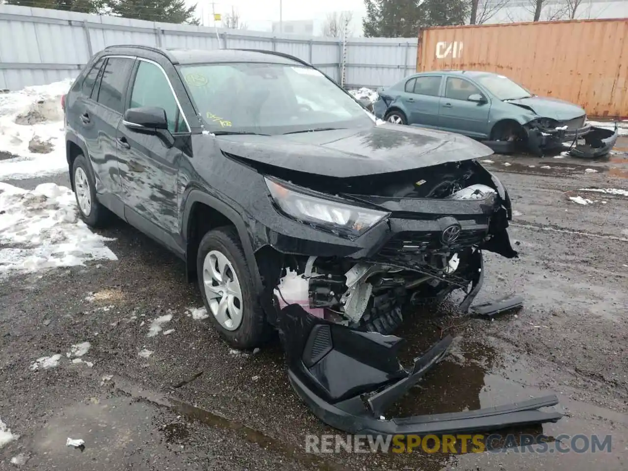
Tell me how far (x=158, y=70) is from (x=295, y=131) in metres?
1.30

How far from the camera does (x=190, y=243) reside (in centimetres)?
346

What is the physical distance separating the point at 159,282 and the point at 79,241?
4.74 feet

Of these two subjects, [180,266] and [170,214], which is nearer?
[170,214]

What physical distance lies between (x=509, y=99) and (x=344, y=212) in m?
8.82

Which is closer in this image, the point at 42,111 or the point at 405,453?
the point at 405,453

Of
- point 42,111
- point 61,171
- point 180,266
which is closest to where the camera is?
point 180,266

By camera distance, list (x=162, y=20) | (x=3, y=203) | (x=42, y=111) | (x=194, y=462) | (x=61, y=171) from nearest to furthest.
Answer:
(x=194, y=462) < (x=3, y=203) < (x=61, y=171) < (x=42, y=111) < (x=162, y=20)

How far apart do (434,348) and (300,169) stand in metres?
1.32

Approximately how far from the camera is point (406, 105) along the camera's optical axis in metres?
11.5

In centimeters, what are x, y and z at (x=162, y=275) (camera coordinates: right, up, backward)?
(-142, -38, -446)

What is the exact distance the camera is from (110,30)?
14.4 meters

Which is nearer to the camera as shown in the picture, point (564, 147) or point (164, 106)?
point (164, 106)

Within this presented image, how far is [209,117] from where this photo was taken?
343 cm

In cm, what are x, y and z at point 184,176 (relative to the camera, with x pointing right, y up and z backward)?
(-90, 41, -332)

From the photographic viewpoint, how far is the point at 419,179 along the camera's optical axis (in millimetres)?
3055

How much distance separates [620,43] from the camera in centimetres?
1374

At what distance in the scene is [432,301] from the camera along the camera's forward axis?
3713 mm

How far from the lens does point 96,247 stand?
200 inches

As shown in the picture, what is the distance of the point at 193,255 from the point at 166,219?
0.41 metres

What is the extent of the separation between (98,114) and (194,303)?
220cm

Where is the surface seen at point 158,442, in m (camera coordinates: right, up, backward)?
(-0.82, -1.09, -2.51)

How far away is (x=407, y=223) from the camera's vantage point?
2.55 m
